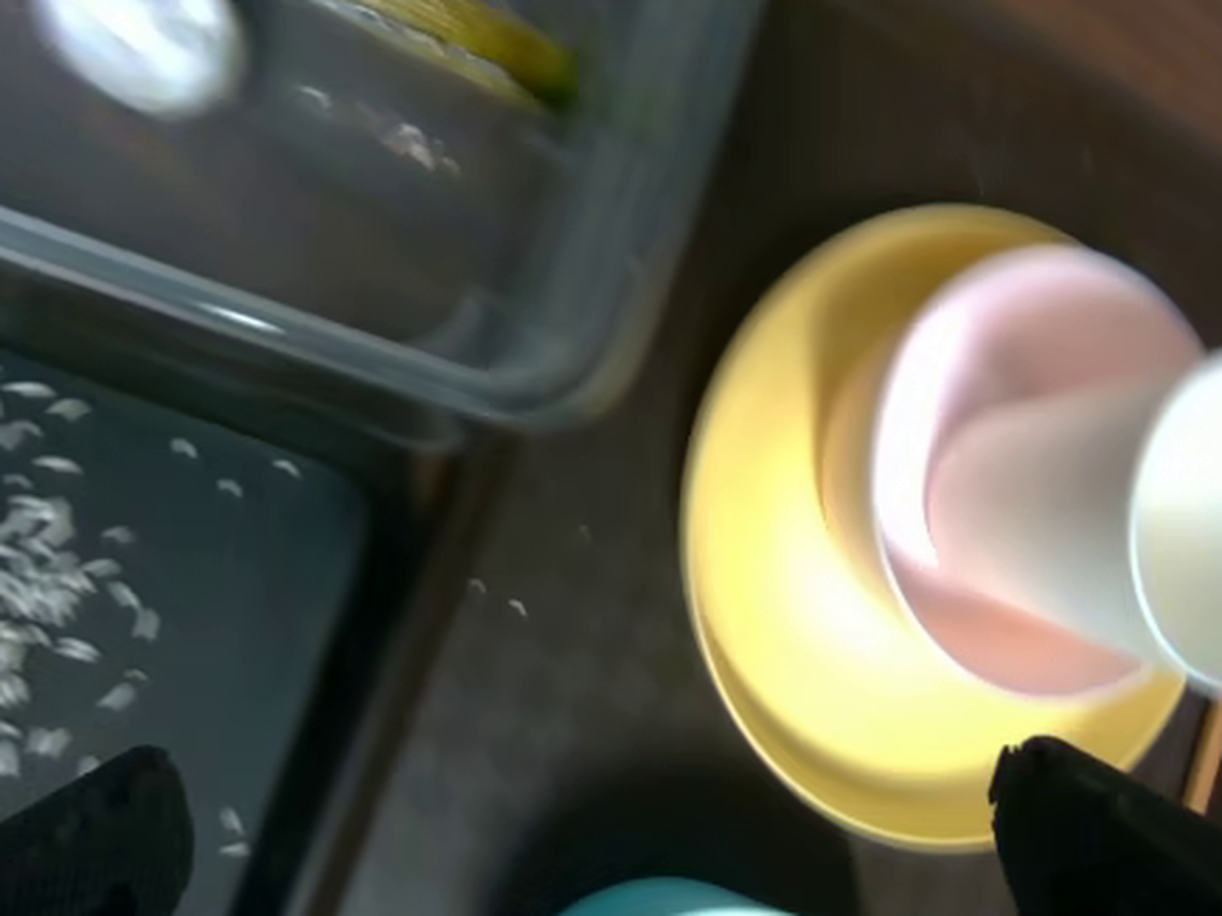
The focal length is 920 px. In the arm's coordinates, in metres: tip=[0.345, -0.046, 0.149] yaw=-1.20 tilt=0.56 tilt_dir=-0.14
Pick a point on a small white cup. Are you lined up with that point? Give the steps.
Small white cup: at (1150, 507)
Going straight down, the gripper lands at: (409, 614)
Offset right in the picture ~ 0.163 m
Offset up in the picture ~ 0.030 m
Picture right, in the arm's axes = (cos(yaw), sin(yaw)) = (cos(-1.20), sin(-1.20)) = (0.362, -0.932)
Picture up, in the arm's axes = (-sin(yaw), cos(yaw)) = (0.932, 0.362)
Move = offset right * picture right + offset up * picture up = 0.163 * (0.362, -0.932) + 0.030 * (0.932, 0.362) = (0.087, -0.141) m
Goal = tip + move = (0.345, -0.046) + (0.087, -0.141) = (0.432, -0.187) m
Distance to move = sqrt(0.087**2 + (-0.141)**2) = 0.166 m
Lined up (within 0.02 m)? 0.166 >= 0.02, so no
